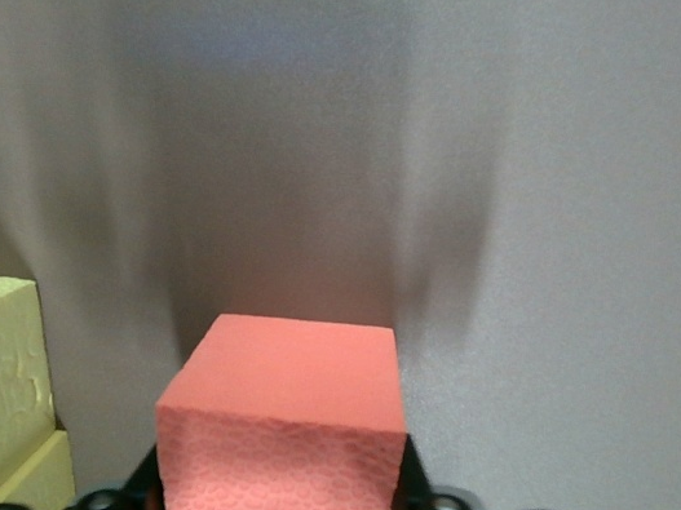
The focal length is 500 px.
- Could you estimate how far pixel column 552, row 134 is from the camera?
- Approximately 15.1 centimeters
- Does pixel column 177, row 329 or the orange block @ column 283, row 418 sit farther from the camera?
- Pixel column 177, row 329
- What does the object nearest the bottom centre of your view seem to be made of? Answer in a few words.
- Something like foam
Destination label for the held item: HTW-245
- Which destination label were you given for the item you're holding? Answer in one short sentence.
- The destination label is HTW-245.
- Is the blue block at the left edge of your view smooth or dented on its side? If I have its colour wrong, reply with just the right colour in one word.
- Yellow
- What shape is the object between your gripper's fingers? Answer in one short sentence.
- It is a block with flat, four-sided faces.
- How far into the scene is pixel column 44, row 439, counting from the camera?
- Approximately 17.7 centimeters
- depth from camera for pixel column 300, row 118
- Approximately 15.3 centimeters
